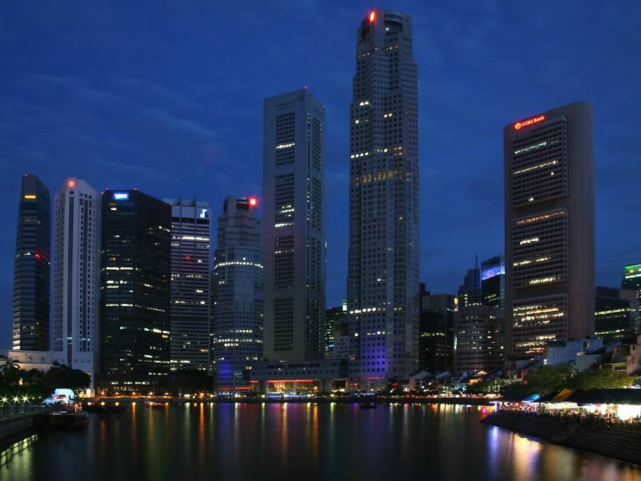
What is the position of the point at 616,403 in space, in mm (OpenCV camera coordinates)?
(30437, 16681, 78500)

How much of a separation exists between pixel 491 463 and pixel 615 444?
11853 millimetres

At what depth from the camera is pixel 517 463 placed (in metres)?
70.8

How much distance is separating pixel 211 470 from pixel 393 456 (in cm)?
2042

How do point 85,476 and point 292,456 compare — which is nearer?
point 85,476

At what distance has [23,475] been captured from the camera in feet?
216

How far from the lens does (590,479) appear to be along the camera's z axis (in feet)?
195

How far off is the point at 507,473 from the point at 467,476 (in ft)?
11.6

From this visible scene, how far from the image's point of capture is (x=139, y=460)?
76375mm

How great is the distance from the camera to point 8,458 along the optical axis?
255ft

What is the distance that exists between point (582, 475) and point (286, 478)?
24.0 m

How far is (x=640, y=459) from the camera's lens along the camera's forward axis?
65.8m

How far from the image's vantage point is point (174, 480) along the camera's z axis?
62656 mm

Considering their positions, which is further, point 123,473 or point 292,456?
point 292,456

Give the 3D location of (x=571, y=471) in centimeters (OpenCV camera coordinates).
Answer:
(2108, 1935, 6412)

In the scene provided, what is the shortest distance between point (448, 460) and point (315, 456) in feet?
44.6

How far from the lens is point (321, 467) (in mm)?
70375

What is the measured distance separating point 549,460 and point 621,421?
41.5 feet

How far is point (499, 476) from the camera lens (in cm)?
6334

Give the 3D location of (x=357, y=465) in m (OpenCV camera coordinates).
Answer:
(3.53, 21.26, 72.44)
